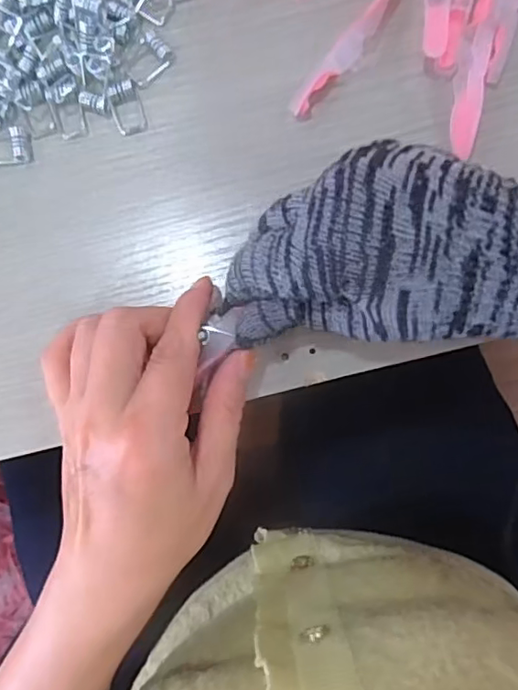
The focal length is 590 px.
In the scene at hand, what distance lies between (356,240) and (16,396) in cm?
17.9

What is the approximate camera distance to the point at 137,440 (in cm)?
22.0

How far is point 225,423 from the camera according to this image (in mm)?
250

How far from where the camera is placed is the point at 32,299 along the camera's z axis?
0.941 feet

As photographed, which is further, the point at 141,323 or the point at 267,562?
the point at 267,562

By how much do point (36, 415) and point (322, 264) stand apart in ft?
0.53

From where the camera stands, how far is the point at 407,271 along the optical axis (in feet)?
0.68

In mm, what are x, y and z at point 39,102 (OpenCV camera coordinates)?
(-101, -111, 287)

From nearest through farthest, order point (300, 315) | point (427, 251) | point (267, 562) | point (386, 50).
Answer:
point (427, 251) → point (300, 315) → point (386, 50) → point (267, 562)

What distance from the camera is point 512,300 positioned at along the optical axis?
0.21 m

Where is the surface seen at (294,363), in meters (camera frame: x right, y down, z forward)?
(0.017, 0.009, 0.278)

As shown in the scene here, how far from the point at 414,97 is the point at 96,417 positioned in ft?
0.67

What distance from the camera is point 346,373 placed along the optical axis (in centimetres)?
27.9

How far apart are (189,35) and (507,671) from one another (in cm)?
30.3

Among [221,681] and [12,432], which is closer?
[221,681]

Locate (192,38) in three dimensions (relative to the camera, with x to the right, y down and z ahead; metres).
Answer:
(-0.030, -0.140, 0.288)

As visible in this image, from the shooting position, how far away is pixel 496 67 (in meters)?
0.27

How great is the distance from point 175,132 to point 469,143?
5.33 inches

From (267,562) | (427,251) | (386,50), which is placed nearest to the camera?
(427,251)

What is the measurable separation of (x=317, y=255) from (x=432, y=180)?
0.05 meters

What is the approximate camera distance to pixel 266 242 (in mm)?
227

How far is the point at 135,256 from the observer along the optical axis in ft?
0.94

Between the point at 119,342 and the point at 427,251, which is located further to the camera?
the point at 119,342
